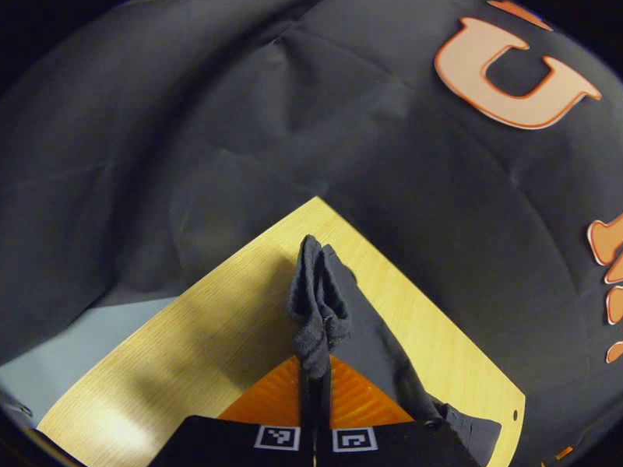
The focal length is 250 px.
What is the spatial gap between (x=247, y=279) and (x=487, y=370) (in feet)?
2.19

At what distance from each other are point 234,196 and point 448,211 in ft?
1.71

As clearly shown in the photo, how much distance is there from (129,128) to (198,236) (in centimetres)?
42.8

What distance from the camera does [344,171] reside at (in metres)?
0.56

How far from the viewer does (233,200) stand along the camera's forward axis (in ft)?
2.13

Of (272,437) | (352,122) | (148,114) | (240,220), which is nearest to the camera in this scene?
(272,437)

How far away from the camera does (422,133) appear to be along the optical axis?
1.406 feet

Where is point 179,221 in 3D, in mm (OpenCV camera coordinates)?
(-374, -47, 639)

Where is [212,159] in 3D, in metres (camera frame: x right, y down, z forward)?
(-0.244, -0.214, 0.560)

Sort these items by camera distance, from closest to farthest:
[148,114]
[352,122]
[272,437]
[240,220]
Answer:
[272,437] < [148,114] < [352,122] < [240,220]

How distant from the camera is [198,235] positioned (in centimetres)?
68.2

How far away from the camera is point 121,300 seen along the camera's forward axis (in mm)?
743

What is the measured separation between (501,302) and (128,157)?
863 millimetres

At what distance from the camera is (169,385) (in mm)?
162

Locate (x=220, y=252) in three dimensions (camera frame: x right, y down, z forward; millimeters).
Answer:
(-278, 62, 726)

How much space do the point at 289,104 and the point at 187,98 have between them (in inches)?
8.96

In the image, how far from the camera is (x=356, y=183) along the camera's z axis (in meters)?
0.56

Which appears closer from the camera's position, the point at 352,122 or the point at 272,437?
the point at 272,437

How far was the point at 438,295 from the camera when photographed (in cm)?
52.4

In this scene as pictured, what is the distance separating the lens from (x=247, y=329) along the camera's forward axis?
0.839 ft

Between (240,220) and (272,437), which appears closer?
(272,437)

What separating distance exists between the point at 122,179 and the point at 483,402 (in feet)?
3.32
